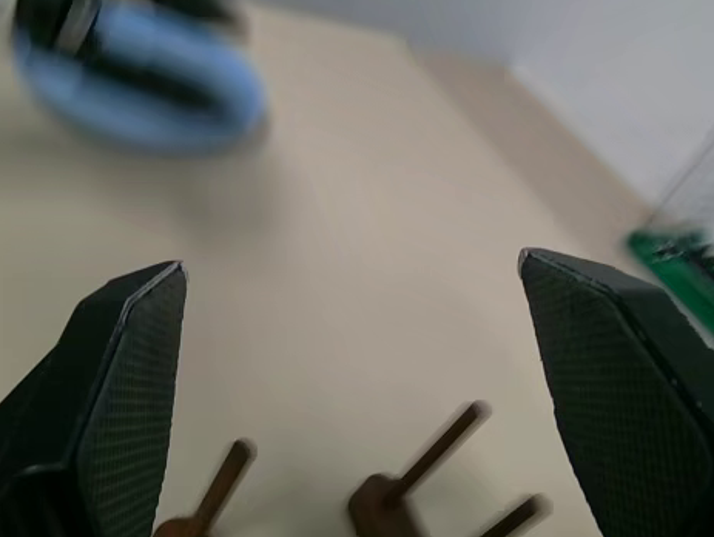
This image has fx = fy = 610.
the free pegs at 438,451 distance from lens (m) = 0.260
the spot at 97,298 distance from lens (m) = 0.076
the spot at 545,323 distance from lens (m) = 0.099
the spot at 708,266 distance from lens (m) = 0.614
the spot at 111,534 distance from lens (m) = 0.065
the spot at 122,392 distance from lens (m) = 0.068
